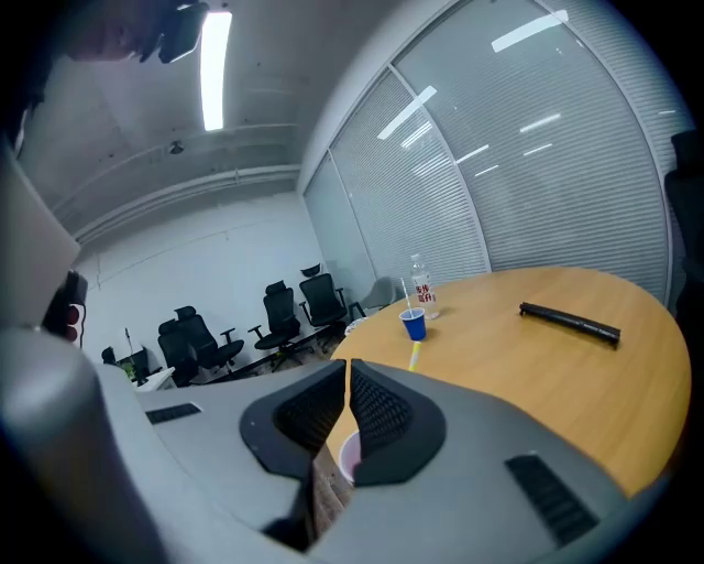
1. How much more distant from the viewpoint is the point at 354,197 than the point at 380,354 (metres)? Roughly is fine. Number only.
1.17
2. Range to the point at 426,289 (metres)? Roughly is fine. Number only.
0.52
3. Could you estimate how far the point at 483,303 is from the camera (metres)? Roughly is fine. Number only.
0.49
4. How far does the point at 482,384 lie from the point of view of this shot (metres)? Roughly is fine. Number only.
0.22
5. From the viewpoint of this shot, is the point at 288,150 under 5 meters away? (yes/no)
Yes
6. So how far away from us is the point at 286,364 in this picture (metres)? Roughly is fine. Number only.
2.08
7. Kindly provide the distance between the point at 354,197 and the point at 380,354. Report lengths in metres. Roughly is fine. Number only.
1.58
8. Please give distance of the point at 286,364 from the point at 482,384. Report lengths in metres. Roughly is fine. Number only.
2.41
